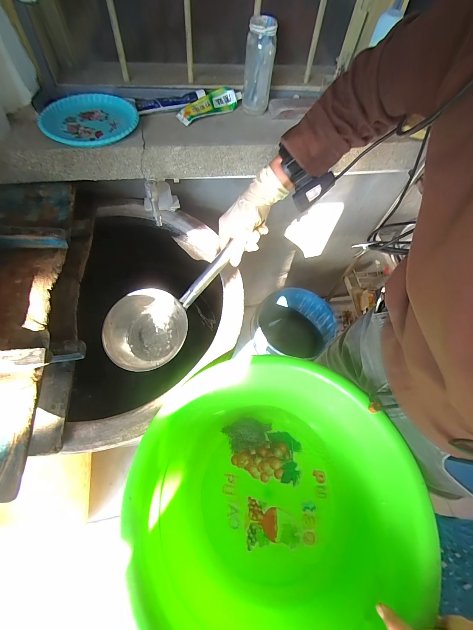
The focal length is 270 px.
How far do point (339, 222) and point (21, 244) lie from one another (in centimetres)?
93.9

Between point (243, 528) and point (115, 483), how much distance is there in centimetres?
71.9

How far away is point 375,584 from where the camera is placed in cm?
38.6

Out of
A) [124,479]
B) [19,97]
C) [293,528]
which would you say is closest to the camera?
[293,528]

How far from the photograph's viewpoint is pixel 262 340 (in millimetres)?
975

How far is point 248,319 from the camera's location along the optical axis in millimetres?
1369

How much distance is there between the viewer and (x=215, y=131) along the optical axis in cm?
65.0

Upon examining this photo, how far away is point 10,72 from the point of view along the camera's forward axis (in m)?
0.545

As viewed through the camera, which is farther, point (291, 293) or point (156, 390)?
point (291, 293)

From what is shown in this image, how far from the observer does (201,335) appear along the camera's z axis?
0.921 m

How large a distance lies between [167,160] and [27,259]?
0.373 metres

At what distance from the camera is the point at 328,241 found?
1.071 m

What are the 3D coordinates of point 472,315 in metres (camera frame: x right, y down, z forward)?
(0.176, 0.001, 0.200)

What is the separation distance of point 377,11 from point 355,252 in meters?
0.699

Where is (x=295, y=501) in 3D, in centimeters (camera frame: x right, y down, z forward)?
(11.6, 37.0, 53.1)

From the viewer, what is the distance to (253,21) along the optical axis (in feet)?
1.844

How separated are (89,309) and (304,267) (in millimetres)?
852

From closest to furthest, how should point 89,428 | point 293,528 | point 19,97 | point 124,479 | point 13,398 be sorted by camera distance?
point 13,398
point 89,428
point 293,528
point 19,97
point 124,479

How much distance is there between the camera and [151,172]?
2.140ft

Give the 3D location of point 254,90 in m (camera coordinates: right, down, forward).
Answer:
(0.045, -0.570, 0.681)

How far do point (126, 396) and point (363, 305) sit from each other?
94.4 cm

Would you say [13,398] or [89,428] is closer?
[13,398]

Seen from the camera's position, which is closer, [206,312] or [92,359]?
[92,359]
